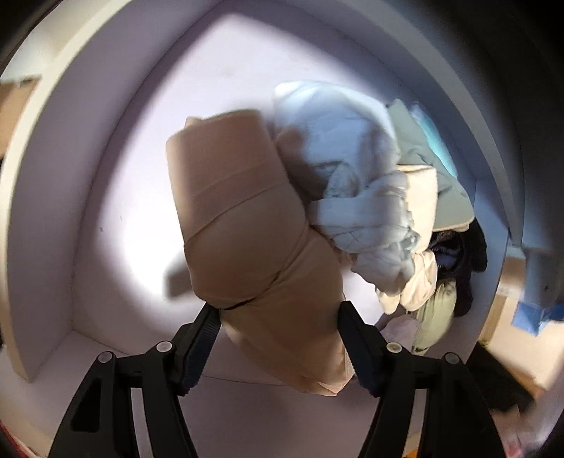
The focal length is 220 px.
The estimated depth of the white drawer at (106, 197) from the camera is 126mm.
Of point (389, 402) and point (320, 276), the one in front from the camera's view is point (389, 402).
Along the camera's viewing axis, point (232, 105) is 150mm out.
